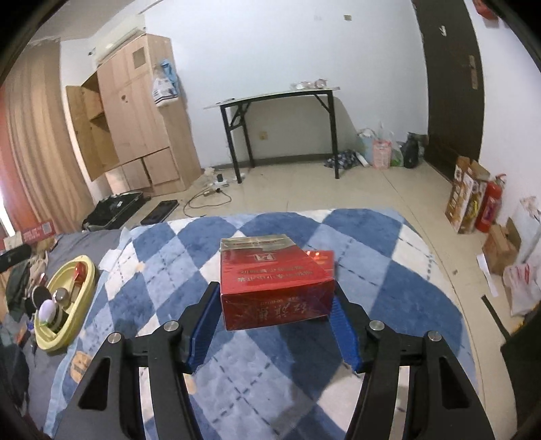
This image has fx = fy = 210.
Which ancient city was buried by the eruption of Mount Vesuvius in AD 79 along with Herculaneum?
Pompeii
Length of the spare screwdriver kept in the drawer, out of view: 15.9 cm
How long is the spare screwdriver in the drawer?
The spare screwdriver is 15.9 cm long.
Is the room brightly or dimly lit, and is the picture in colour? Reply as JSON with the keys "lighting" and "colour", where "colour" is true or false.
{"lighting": "bright", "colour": true}
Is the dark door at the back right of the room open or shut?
The dark door looks shut.
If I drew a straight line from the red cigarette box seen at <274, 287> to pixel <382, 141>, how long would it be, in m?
1.91m.
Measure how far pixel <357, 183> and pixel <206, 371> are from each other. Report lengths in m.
1.57m.
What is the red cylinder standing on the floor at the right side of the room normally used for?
Putting out fires
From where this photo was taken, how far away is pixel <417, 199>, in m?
1.21m.
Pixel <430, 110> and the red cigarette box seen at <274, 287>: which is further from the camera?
Pixel <430, 110>.
